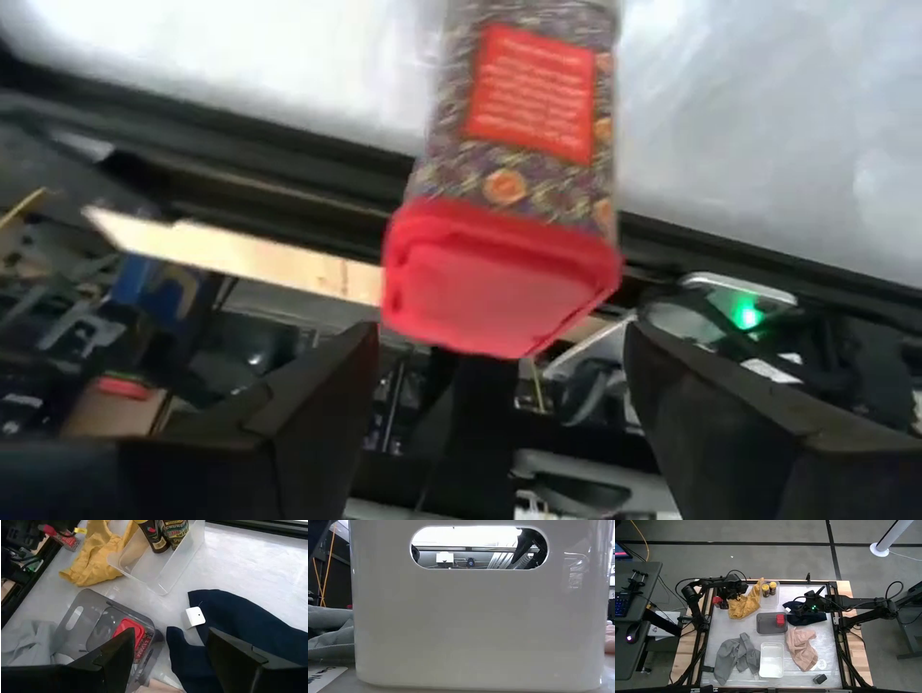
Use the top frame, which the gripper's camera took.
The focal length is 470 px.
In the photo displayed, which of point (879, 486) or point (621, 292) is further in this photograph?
point (621, 292)

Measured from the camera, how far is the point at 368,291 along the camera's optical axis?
289mm

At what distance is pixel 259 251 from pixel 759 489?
252 millimetres

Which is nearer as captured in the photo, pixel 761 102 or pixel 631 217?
pixel 761 102

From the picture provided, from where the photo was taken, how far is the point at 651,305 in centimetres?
22.1

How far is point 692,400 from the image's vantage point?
7.8 cm

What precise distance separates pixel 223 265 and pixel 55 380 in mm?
1690

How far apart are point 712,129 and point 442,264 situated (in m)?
0.115

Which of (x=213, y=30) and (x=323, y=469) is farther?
(x=213, y=30)

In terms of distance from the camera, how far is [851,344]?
192 mm

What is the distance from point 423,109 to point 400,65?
0.060 ft

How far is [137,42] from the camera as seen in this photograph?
153mm

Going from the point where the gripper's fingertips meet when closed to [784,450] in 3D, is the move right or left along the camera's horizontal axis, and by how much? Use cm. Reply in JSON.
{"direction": "right", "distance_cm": 3.1}

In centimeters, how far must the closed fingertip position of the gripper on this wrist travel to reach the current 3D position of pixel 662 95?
9.2

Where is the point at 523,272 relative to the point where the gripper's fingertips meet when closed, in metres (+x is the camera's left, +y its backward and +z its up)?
(0.000, 0.027, 0.018)

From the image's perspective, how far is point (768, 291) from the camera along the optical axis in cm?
19.7

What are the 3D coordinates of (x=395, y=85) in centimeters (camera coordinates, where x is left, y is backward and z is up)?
(2.3, -15.4, 5.9)

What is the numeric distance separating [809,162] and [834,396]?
0.103m

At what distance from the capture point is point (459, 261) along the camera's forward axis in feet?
0.268

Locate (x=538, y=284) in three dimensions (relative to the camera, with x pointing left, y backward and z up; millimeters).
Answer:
(-13, -85, -4)

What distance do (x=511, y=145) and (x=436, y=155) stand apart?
1.4 cm

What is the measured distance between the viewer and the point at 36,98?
0.161m

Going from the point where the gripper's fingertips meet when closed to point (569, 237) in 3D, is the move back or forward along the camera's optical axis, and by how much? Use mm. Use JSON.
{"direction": "back", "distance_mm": 28}

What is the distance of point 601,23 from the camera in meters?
0.111

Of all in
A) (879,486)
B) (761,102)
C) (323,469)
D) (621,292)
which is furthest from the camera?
(621,292)

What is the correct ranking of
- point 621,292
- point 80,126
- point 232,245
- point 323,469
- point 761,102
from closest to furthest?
1. point 323,469
2. point 761,102
3. point 80,126
4. point 621,292
5. point 232,245

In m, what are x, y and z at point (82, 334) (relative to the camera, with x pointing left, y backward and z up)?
(1.625, -1.962, -0.297)
